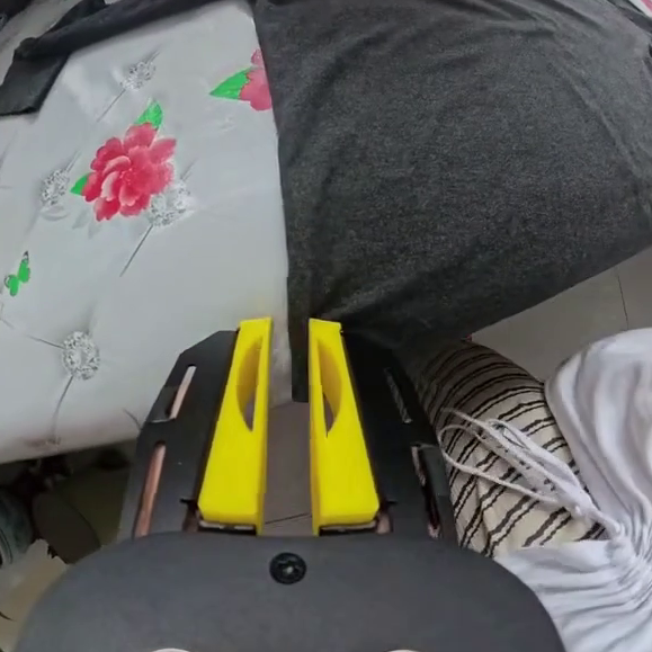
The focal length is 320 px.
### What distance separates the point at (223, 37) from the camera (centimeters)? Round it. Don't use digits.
Twenty-one centimetres.

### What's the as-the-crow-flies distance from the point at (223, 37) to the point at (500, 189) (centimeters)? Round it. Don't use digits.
Twenty-eight centimetres.

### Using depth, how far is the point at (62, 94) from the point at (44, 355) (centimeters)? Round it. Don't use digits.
Twenty-eight centimetres.

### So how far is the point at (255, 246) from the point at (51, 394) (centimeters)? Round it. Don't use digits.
Twenty-two centimetres.

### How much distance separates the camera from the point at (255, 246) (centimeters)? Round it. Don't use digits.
Twenty-one centimetres.

